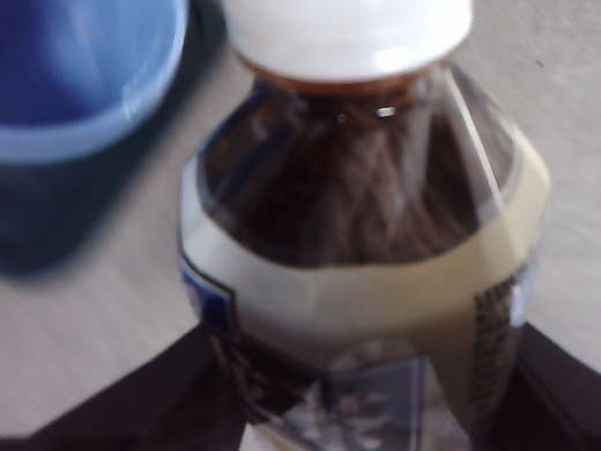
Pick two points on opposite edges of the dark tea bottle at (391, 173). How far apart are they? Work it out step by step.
True span ≈ 21.6 cm
Opposite edges: (184, 173), (546, 173)
Apparent span = 546 - 184 = 362 px
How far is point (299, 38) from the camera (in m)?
0.100
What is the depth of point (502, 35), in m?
0.391
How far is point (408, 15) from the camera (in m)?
0.168
